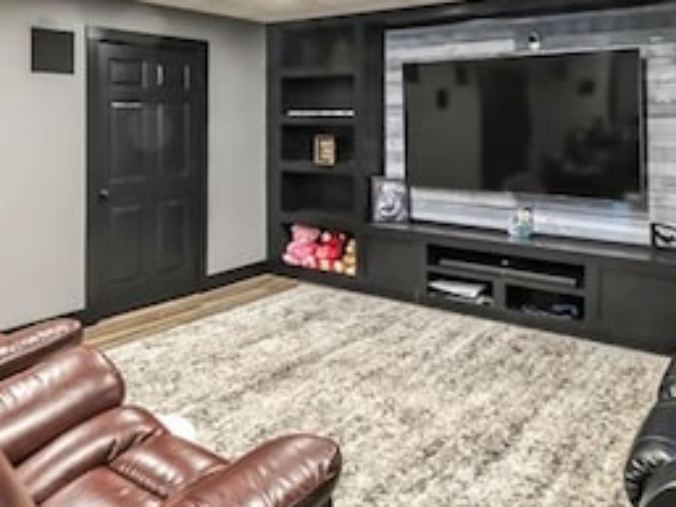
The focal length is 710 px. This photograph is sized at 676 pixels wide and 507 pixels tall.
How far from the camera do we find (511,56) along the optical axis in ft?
15.7

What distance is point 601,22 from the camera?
4.61 metres

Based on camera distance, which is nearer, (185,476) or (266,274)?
(185,476)

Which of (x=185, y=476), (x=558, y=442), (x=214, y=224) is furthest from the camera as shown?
(x=214, y=224)

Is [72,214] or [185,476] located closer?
[185,476]

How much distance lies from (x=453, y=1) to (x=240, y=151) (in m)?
2.18

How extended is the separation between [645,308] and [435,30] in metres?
2.54

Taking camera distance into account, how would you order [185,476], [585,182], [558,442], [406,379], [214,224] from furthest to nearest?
[214,224]
[585,182]
[406,379]
[558,442]
[185,476]

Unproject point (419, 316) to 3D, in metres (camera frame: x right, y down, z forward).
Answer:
(0.57, 0.42, 5.04)

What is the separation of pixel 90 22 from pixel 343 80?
2.15 m

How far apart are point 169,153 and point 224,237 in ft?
2.99

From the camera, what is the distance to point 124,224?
515 cm

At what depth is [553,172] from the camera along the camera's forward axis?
475 centimetres

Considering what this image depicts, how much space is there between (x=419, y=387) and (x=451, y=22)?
2836mm

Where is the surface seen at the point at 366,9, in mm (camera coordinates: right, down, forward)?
(218, -1866, 5221)

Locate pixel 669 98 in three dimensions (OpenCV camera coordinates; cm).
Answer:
(208, -99, 439)

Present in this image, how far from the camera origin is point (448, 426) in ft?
10.9

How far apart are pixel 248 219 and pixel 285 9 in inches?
72.6

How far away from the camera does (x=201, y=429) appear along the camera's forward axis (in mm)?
3286

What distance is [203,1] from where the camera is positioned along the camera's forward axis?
483cm

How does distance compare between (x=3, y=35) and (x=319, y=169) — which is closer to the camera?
(x=3, y=35)

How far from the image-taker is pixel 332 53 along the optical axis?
5.94 m

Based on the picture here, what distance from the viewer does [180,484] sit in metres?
1.93
